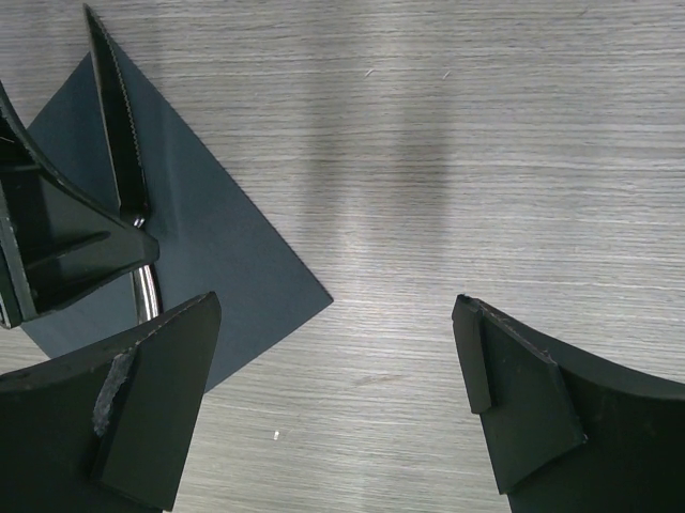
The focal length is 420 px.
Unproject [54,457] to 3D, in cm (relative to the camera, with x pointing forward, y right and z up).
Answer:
(6.7, -4.7, -3.3)

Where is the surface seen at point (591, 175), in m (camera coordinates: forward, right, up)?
(0.215, 0.128, 0.042)

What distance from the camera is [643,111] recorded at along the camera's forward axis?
20.3cm

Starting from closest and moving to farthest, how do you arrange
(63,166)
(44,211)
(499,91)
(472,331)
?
(472,331) → (44,211) → (499,91) → (63,166)

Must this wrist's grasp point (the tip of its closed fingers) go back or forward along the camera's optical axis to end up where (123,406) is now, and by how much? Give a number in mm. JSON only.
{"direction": "back", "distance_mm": 63}

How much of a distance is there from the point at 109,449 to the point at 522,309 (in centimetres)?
21.9

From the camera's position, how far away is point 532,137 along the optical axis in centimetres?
21.4

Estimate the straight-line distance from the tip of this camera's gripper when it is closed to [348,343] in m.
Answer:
0.12

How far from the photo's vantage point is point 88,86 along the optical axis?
0.24 m

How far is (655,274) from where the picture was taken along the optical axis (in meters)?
0.23

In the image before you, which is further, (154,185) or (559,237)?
(154,185)

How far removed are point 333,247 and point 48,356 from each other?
9.06 inches

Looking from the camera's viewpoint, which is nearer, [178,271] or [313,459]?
[178,271]

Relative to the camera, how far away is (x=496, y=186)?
22.4 cm

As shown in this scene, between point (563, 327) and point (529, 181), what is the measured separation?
8.9 cm

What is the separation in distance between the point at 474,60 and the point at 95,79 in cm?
21.1

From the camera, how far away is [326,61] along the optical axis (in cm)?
21.8

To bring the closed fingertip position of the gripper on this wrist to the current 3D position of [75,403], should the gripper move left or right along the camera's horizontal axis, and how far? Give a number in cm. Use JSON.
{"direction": "left", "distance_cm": 4.4}

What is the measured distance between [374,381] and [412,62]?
0.19 meters

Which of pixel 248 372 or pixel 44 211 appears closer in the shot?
pixel 44 211

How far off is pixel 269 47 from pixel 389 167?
0.09m

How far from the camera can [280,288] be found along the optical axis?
0.852 feet

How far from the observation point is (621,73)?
0.20 m

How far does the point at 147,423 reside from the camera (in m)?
0.10

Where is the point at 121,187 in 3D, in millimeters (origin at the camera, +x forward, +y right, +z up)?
(251, -135, 41)

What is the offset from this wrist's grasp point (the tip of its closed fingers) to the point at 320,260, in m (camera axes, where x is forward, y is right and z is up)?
(0.102, -0.011, 0.015)

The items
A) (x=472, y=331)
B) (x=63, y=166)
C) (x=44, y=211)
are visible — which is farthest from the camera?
(x=63, y=166)
